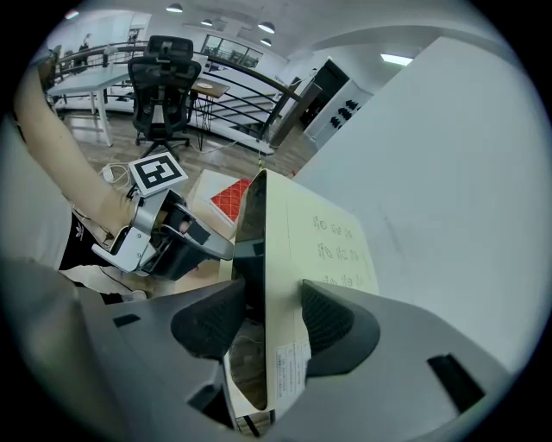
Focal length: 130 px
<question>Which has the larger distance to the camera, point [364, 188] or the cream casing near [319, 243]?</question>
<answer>Point [364, 188] is more distant.</answer>
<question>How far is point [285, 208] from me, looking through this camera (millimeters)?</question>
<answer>It's about 148 mm away.</answer>
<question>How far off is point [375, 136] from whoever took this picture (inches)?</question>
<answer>The camera is 19 in from point [375, 136].</answer>
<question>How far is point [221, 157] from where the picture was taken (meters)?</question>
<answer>Estimated at 1.55 m.</answer>
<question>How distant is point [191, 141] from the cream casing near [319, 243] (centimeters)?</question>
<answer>It's about 202 cm.</answer>
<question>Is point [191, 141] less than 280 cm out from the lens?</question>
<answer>yes</answer>
